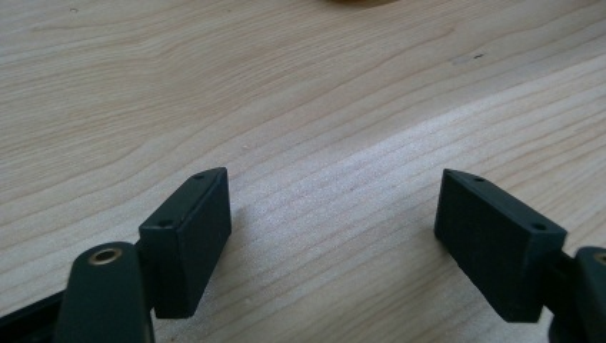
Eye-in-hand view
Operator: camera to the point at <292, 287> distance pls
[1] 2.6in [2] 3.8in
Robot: [2]
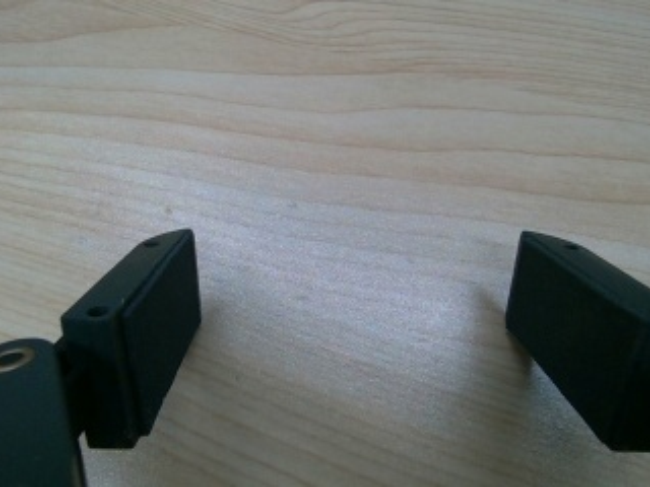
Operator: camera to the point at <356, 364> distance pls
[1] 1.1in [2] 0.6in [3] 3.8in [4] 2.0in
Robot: [3]
